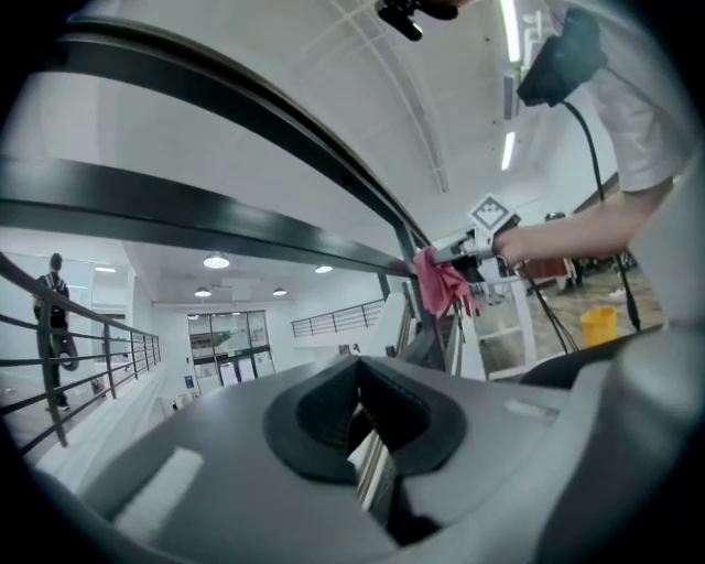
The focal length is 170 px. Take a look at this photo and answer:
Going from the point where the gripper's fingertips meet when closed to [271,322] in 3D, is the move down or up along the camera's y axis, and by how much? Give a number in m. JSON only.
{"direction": "down", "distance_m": 2.147}

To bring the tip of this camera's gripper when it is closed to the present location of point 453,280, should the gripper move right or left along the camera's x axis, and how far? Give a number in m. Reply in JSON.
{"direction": "right", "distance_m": 0.206}

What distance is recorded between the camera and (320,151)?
0.23 m

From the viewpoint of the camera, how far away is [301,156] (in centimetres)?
22.9

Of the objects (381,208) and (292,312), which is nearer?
(381,208)

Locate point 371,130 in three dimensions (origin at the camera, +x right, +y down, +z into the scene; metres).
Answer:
(0.315, -2.289, 2.164)

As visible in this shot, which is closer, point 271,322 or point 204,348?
point 204,348

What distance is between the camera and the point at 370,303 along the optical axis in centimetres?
538.8

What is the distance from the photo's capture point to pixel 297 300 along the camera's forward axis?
24.244 ft

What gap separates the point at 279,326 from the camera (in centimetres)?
703.0

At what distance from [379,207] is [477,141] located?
399.7cm

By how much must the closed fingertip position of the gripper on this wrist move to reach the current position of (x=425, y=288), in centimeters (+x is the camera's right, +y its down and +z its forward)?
(15.7, -2.0, 24.4)

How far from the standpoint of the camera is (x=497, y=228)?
0.22 metres

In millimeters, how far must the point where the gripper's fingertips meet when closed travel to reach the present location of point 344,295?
6070

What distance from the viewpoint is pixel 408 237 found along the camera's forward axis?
1.676ft

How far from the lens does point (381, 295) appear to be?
5.35 meters

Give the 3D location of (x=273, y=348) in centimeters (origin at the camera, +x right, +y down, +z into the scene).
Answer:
(-340.6, 328.6, 646.3)

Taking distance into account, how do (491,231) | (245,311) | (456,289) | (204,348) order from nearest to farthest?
(491,231) < (456,289) < (204,348) < (245,311)

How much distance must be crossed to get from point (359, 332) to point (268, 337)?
13.825 ft

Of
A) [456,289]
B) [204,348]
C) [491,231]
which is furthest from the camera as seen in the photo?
[204,348]

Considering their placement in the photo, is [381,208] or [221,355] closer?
[381,208]

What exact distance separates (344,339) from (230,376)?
4591 millimetres

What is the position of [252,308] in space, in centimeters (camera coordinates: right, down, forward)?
(-424.7, 153.3, 640.7)

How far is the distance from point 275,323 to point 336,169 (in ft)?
26.02

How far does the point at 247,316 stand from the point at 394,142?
7684 mm

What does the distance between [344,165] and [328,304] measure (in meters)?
6.37

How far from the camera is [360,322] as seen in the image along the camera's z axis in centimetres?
553.9
